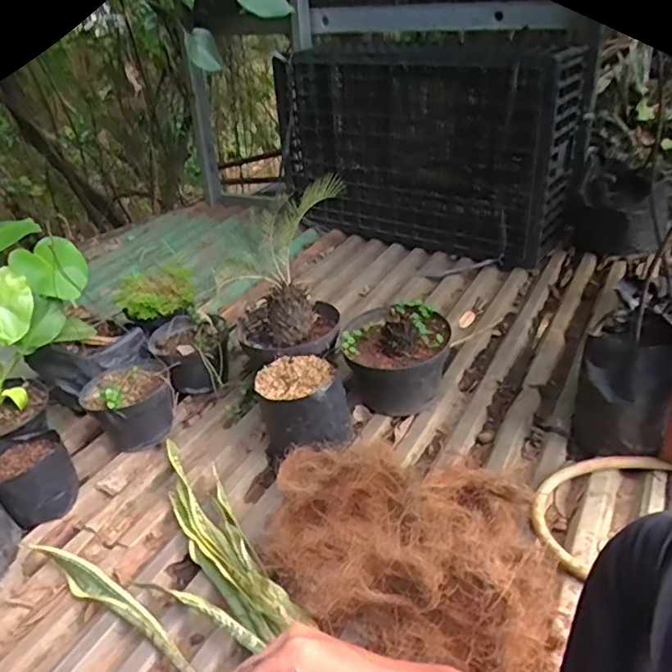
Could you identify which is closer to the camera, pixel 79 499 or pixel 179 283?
pixel 79 499

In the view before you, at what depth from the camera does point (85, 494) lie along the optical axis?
104.9 centimetres

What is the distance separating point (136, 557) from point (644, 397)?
834 mm

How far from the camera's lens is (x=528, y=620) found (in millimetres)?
683

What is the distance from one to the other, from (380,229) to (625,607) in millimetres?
1485

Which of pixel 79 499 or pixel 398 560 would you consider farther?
pixel 79 499

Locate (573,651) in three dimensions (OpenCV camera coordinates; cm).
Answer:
(18.2, 24.3, 44.8)

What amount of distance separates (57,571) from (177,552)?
7.44 inches

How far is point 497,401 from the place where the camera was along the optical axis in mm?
1169

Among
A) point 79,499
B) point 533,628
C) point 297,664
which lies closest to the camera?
point 297,664

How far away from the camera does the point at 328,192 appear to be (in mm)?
1117

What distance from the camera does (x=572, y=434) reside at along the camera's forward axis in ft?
3.347

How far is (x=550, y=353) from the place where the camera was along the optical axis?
1.295m

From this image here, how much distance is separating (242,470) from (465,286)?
0.833 meters

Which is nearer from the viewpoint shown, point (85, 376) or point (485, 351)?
point (85, 376)

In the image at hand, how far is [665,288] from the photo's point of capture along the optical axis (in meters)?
1.125

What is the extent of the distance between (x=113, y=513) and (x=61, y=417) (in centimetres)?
30.2

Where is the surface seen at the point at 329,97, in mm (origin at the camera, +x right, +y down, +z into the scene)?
(-19, -749, 1825)

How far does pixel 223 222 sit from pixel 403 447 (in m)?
1.196

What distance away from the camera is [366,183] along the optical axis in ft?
5.853

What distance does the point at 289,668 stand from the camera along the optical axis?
1.124 ft

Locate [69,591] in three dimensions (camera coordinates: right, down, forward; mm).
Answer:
(-407, 389, 888)

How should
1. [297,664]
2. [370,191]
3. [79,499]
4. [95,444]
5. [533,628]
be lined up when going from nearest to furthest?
[297,664] < [533,628] < [79,499] < [95,444] < [370,191]
